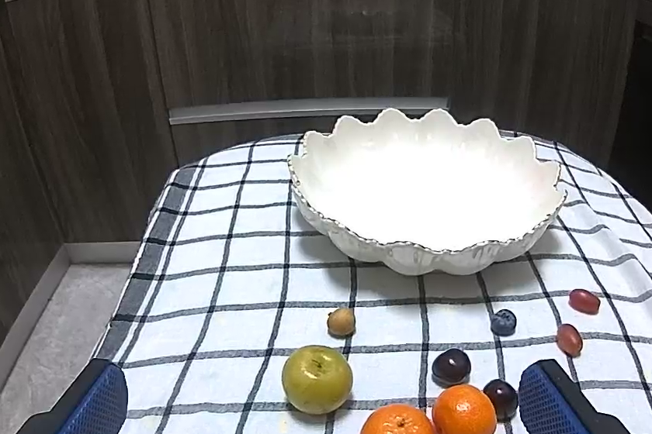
1. Any idea how wide the green apple is? (Unit: cm) Return JSON.
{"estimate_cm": 4.6}
2. Who's farther from the camera here, the blueberry at pixel (503, 321) or the white scalloped bowl? Return JSON.
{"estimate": "white scalloped bowl"}
